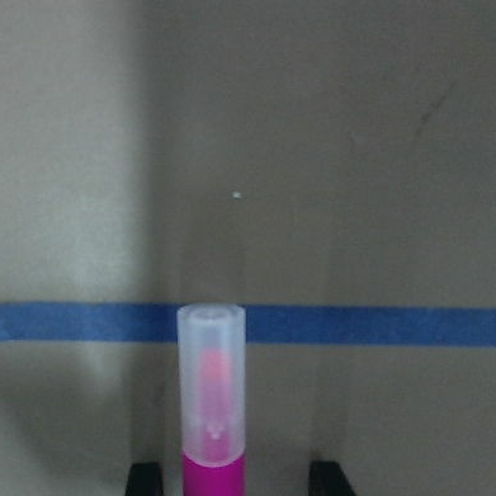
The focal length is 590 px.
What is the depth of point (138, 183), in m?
0.136
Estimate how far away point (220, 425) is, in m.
0.139
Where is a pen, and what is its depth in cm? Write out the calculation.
Position in the image: (208, 327)
Edge pixels: (183, 446), (244, 446)
Size in pixels = 244 - 183 = 61 px
Actual size: about 1.5 cm
Depth = focal length * actual size / size in pixels = 590 * 1.5 / 61 = 14.5 cm
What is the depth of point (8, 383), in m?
0.147
